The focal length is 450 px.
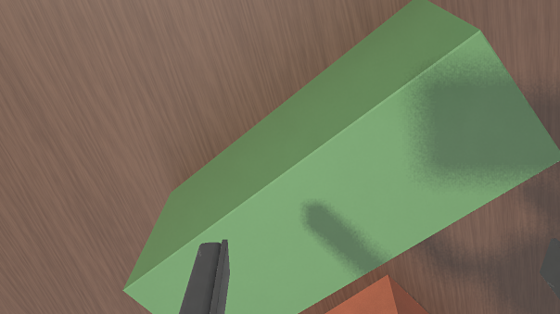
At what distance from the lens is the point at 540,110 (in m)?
0.24

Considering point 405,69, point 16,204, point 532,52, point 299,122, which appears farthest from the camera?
point 16,204

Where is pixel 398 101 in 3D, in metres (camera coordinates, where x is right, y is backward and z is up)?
(0.040, -0.152, 0.019)

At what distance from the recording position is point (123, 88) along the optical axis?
0.24 metres

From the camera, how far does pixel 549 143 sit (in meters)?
0.16

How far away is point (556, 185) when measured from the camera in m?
0.26

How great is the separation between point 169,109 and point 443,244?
186mm

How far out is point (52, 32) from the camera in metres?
0.23

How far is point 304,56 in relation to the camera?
0.23 meters

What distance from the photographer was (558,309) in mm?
302

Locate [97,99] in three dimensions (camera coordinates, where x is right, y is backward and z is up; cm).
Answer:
(-10.1, -24.7, 3.2)

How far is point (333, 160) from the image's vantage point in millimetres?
163

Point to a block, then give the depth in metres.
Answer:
(350, 170), 0.165 metres

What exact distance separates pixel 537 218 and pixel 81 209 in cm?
27.9

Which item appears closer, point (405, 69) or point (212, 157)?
point (405, 69)

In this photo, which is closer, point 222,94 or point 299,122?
point 299,122

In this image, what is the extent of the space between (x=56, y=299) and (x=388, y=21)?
288mm

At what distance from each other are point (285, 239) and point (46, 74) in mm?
162
